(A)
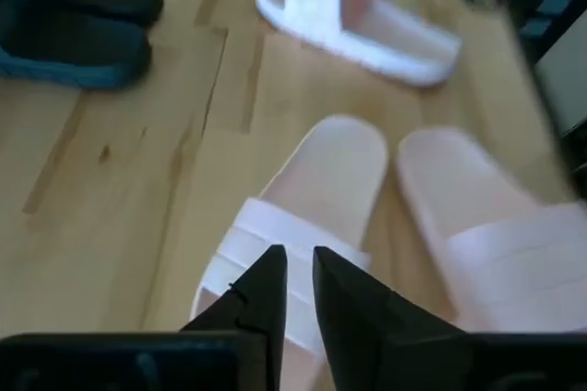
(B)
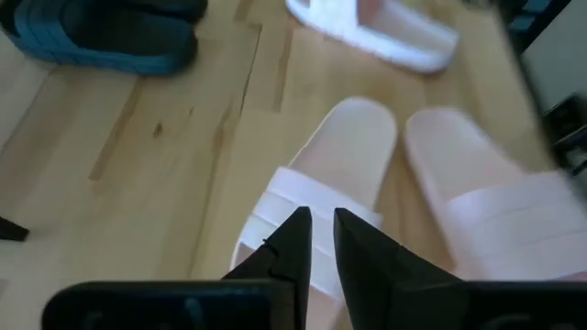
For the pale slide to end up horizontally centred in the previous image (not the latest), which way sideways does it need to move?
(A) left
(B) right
A
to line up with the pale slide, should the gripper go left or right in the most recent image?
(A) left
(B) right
B
